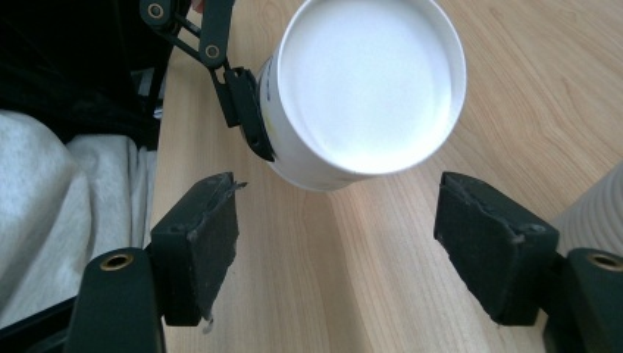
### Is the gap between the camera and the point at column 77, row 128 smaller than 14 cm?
No

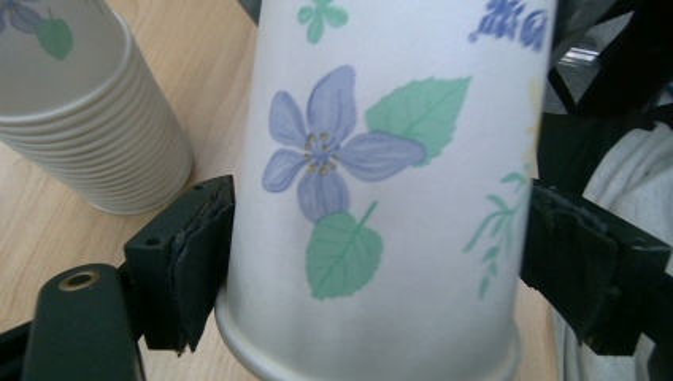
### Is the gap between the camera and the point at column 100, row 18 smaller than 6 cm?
No

